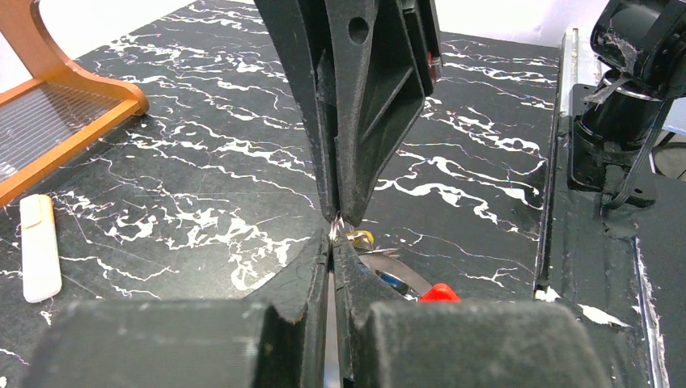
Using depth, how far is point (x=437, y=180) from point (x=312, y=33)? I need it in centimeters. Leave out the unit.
23
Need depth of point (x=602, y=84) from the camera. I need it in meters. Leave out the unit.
0.35
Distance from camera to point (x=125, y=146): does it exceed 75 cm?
No.
